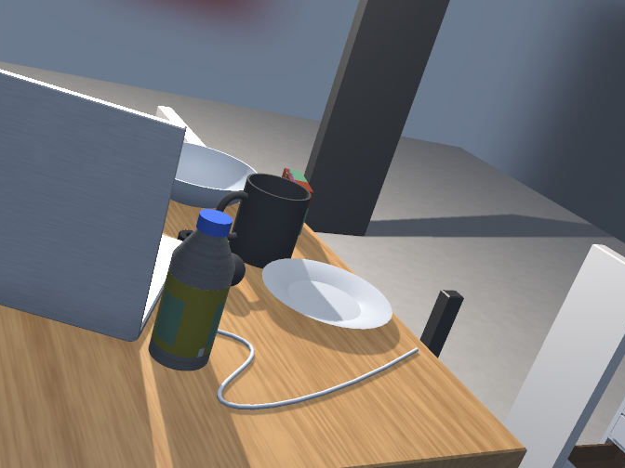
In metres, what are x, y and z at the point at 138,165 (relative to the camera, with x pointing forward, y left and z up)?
(0.573, 0.143, 0.056)

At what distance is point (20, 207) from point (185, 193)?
0.370 metres

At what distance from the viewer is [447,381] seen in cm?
77.5

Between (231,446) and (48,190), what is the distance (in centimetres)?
26.2

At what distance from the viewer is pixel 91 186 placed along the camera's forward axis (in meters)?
0.584

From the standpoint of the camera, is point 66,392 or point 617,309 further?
point 617,309

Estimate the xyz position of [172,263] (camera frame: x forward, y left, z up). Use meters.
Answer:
(0.616, 0.124, -0.026)

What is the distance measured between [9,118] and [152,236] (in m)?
0.149

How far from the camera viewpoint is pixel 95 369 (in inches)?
23.76

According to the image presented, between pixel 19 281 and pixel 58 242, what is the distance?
5.9cm

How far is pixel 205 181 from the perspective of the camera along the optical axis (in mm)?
1104

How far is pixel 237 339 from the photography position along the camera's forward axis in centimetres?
71.5

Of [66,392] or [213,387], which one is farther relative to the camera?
[213,387]

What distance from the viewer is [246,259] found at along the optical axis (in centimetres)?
89.2

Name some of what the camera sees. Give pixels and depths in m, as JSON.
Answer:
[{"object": "laptop", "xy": [21, 190], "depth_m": 0.590}, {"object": "mug", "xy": [266, 218], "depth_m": 0.869}, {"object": "plate", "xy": [326, 293], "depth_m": 0.875}]

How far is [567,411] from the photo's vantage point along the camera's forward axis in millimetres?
1968

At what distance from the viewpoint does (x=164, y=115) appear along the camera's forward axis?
2.804 meters
